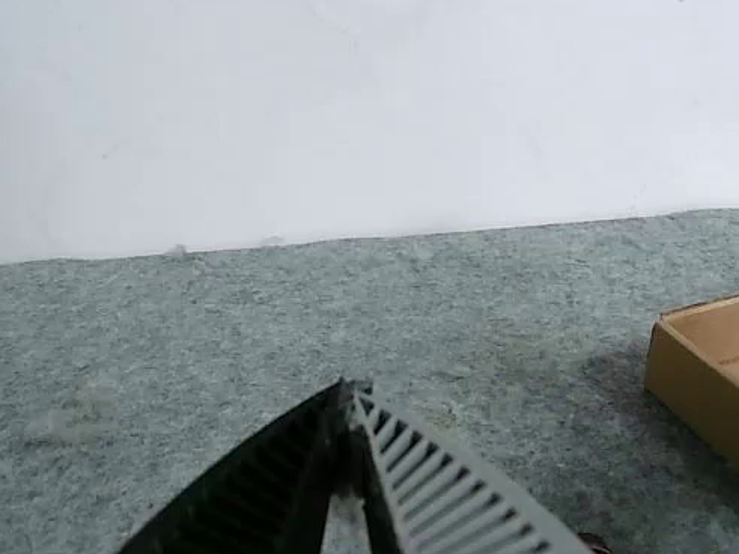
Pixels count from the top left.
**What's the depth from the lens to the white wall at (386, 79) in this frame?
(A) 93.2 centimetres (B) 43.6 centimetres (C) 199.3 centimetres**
B

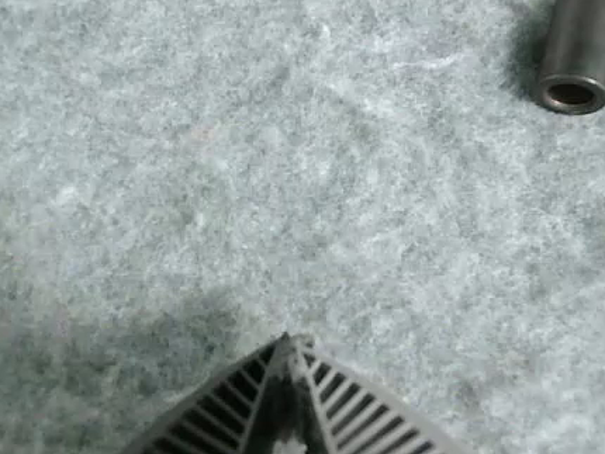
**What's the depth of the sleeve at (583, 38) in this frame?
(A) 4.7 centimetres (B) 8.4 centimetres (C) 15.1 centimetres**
C

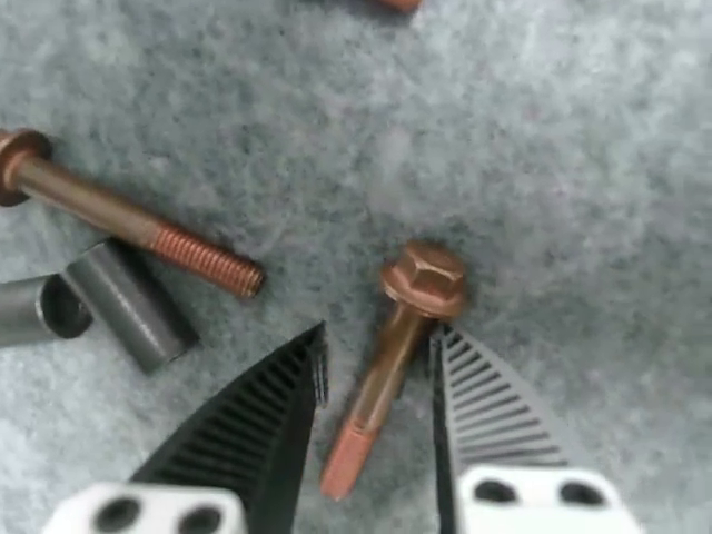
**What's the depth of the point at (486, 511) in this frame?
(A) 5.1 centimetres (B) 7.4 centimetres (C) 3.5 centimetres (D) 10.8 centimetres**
B

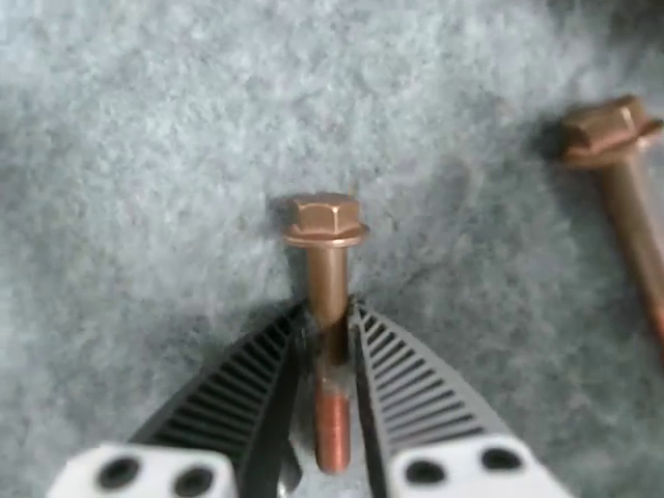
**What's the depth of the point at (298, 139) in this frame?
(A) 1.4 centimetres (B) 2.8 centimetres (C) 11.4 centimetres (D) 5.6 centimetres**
C

